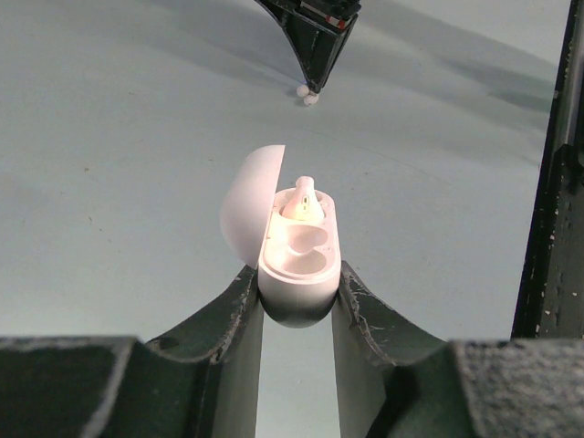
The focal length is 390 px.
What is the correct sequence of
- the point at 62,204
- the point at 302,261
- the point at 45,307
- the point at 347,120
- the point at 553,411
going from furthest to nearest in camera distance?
the point at 347,120
the point at 62,204
the point at 45,307
the point at 302,261
the point at 553,411

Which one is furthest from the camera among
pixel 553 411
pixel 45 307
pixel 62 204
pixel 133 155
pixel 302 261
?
pixel 133 155

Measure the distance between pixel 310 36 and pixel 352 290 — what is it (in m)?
0.365

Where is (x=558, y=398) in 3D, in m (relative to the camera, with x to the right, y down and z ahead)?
(0.021, 0.014, 0.030)

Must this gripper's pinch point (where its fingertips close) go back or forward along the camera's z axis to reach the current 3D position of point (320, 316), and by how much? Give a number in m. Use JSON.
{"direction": "back", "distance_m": 0.033}

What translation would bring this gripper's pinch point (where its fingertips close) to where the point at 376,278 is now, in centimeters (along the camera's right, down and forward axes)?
(7.9, 3.9, 23.1)

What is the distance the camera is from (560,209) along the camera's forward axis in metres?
0.419

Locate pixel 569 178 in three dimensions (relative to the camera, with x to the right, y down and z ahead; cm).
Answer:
(31.8, -4.7, 43.5)

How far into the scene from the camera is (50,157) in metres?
0.414

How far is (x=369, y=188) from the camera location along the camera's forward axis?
1.381 ft

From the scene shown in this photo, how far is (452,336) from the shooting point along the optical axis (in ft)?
1.187

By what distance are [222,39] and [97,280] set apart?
32.3 cm

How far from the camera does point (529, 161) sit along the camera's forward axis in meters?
0.449

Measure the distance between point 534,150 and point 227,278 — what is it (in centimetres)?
38.5

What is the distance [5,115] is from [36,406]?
0.511 m

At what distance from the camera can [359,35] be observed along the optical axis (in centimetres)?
51.2

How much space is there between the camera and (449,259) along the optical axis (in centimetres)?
39.3

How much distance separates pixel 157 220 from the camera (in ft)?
1.288

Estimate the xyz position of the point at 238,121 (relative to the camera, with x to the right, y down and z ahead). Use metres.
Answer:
(-0.060, -0.110, 0.445)

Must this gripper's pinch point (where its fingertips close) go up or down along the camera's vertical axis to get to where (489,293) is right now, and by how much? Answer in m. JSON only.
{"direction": "down", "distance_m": 0.055}

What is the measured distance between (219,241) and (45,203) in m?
0.177

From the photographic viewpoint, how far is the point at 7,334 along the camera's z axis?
344mm

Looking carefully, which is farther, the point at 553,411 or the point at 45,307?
the point at 45,307

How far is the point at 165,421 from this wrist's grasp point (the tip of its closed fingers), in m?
0.104

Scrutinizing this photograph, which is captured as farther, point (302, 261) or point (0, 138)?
point (0, 138)

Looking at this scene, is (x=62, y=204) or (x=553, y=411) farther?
(x=62, y=204)

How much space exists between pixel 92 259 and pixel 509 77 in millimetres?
537
